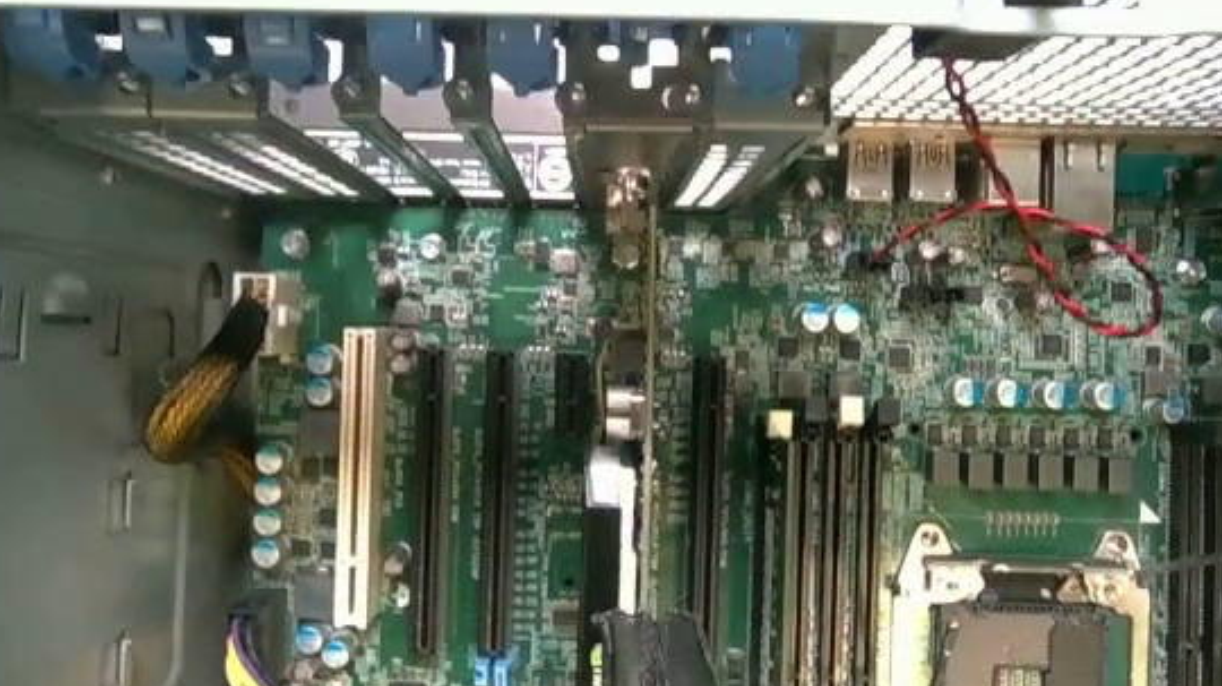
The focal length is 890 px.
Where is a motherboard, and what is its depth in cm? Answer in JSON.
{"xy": [904, 485], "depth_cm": 26.7}
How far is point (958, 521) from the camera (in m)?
0.267
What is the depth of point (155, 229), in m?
0.223
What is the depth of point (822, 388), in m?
0.268
